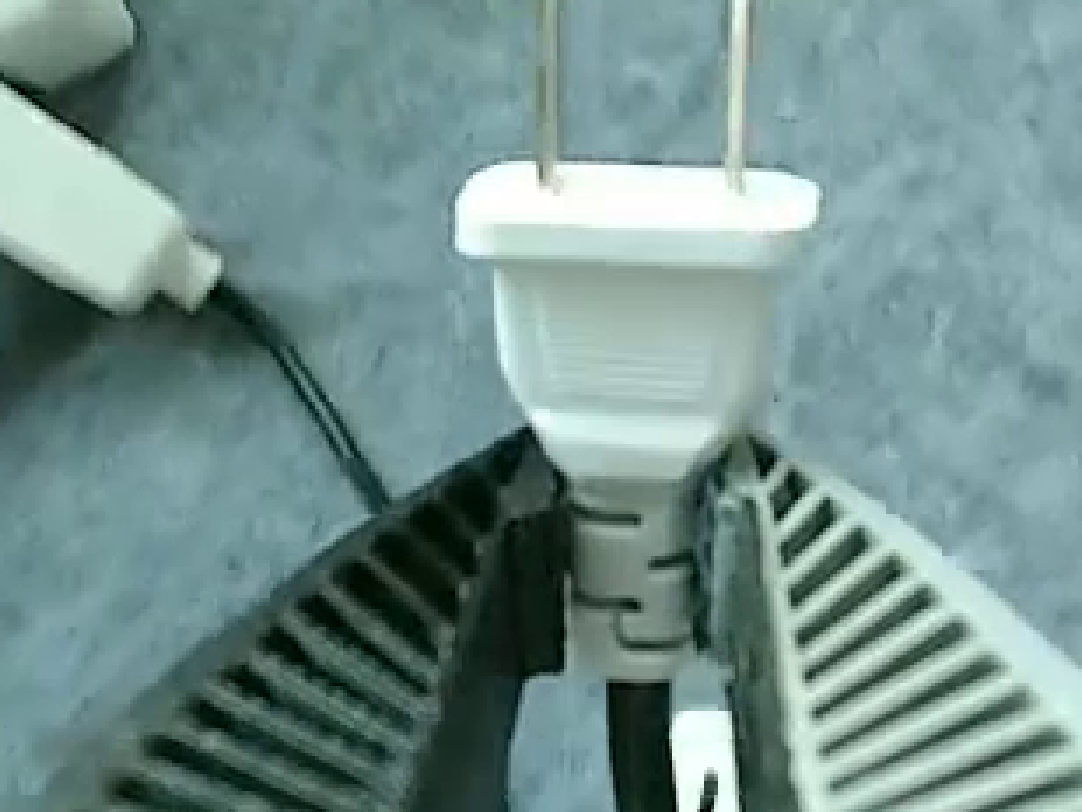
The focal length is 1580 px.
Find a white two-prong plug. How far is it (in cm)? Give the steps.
Location: (635, 271)
Edges: (495, 275), (772, 351)
Size in the image = √((772 - 495)² + (351 - 275)²) = 287 px
Physical size ≈ 2.2 cm
Distance from the camera = focal length × physical size / size in the image = 1580 × 2.2 / 287 = 12.1 cm
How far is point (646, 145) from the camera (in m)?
0.264
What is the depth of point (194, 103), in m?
0.280
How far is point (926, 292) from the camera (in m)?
0.250
